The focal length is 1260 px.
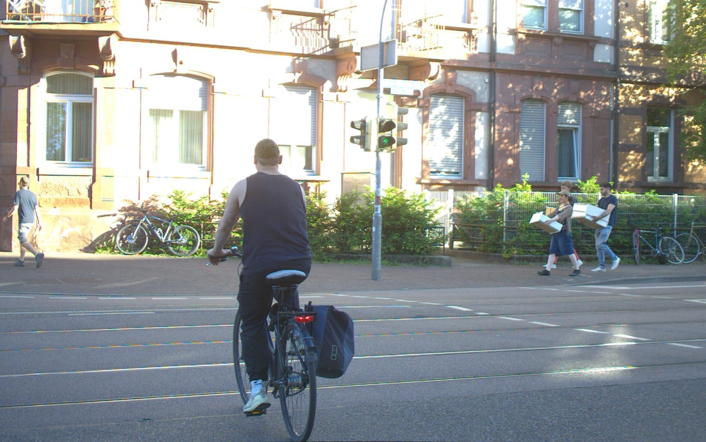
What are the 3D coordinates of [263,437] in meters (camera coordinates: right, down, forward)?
(-0.54, 1.28, 7.54)

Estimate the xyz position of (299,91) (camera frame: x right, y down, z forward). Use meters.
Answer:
(-1.20, -2.90, 28.61)

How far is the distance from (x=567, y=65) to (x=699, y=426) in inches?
952

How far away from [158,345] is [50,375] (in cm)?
213

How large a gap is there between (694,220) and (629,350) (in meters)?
16.4

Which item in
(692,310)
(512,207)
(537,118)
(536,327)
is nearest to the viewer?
(536,327)

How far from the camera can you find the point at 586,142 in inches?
1286

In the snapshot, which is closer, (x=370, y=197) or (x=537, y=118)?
(x=370, y=197)

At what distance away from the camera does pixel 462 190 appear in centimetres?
3054

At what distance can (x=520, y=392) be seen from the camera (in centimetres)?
949

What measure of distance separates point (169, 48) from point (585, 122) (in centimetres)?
1145

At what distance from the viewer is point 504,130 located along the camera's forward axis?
30928 mm

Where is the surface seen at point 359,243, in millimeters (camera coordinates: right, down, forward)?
(122, 446, 25676)

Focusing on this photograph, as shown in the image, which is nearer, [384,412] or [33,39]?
[384,412]

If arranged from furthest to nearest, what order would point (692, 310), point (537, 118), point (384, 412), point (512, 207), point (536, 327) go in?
point (537, 118) > point (512, 207) > point (692, 310) > point (536, 327) > point (384, 412)

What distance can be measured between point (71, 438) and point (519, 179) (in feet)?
80.5

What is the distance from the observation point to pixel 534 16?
31.3 m

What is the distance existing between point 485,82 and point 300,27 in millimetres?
5145

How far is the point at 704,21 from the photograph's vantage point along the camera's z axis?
31.7 metres

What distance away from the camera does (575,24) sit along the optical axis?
32201 millimetres

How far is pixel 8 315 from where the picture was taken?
14324 mm

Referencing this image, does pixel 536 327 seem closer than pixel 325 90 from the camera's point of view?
Yes

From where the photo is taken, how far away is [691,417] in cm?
853
